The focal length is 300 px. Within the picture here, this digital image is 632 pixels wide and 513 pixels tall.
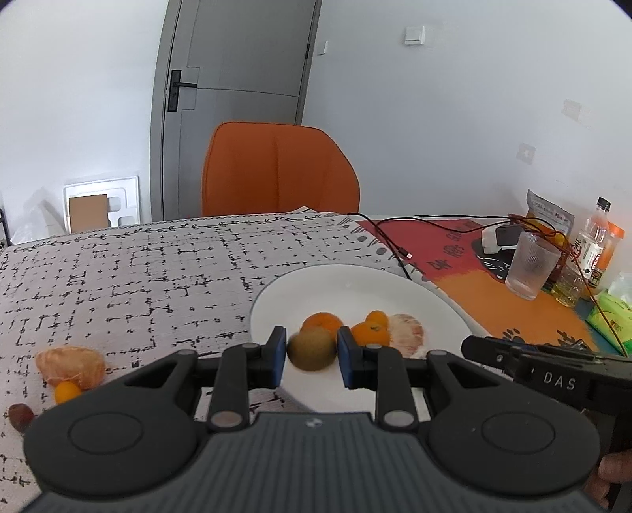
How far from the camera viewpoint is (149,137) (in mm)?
1282

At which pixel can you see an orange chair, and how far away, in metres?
[279, 174], 0.796 metres

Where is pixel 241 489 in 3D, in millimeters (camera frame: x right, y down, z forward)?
(-13, 39, 39)

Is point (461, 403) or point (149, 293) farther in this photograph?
point (149, 293)

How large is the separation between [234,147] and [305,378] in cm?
62.0

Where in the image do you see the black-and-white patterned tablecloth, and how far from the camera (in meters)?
(138,272), 0.307 meters

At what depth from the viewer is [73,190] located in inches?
45.65

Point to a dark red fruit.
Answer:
(21, 415)

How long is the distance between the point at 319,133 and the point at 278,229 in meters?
0.502

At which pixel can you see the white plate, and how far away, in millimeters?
(427, 304), 297 millimeters

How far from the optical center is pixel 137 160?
131.2 cm

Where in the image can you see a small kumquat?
(67, 392)

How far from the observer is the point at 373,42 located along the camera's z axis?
102.4cm

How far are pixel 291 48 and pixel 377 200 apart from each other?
1086mm

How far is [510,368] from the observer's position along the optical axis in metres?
0.142

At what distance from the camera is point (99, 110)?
3.489 ft

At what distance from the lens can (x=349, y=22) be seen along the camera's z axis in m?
1.118

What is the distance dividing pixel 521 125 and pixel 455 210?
1.214ft

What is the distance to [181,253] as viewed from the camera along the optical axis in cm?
36.1

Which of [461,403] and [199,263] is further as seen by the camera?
[199,263]

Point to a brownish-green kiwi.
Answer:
(311, 348)

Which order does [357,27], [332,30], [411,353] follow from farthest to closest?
1. [332,30]
2. [357,27]
3. [411,353]

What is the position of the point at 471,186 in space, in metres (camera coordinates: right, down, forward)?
(0.495, -0.244, 0.810)
